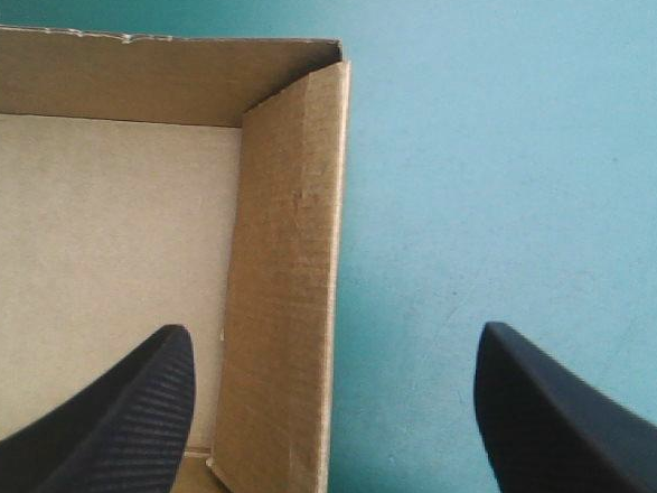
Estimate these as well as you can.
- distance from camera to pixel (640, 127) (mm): 311
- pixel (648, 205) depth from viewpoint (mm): 308
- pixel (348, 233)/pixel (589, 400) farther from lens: pixel (348, 233)
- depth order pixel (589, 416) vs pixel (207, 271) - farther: pixel (207, 271)
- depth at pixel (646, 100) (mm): 313
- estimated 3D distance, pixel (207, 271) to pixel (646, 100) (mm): 261
